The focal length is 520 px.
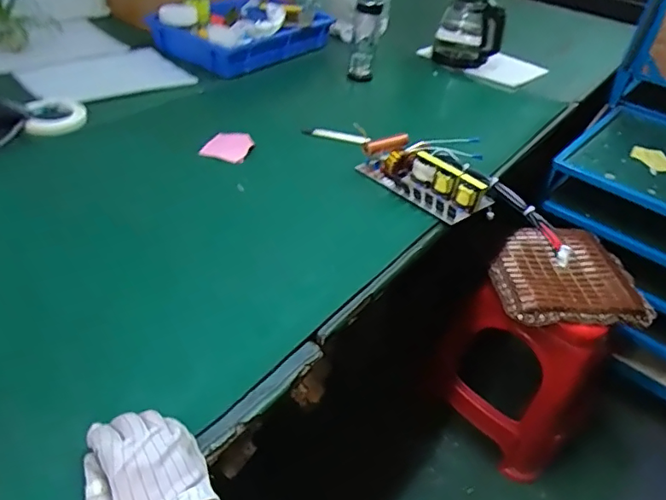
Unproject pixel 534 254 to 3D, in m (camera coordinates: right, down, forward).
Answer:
(0.476, 0.011, 1.243)

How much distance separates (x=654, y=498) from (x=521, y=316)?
2.883ft

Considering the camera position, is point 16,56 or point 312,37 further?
point 312,37

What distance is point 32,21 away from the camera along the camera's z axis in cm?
127.6

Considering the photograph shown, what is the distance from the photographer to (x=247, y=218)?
0.957 meters

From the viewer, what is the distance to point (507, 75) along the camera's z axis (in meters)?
1.479

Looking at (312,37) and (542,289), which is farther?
(312,37)

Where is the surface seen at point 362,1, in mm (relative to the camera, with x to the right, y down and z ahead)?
(70, -586, 1233)

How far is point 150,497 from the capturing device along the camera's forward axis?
1.442 feet

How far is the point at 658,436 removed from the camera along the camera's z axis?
1.530 metres

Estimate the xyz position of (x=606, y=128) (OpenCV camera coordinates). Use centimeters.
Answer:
(82.4, -36.6, 158.3)

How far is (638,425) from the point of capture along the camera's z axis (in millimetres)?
1557

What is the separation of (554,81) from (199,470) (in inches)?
56.64

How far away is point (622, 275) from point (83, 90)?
1.401 m

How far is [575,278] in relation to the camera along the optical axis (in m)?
1.216

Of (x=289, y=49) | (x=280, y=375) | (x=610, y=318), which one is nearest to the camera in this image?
(x=280, y=375)

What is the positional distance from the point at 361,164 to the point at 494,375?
2.958 ft

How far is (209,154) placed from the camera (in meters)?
0.970

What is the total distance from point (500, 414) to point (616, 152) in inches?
31.59

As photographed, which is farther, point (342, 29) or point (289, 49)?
point (342, 29)

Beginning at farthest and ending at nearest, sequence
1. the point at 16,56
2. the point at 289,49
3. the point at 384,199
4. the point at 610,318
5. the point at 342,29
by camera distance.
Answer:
the point at 342,29, the point at 289,49, the point at 16,56, the point at 610,318, the point at 384,199

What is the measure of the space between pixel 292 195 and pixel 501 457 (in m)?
0.864

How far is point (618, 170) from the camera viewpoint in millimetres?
1426
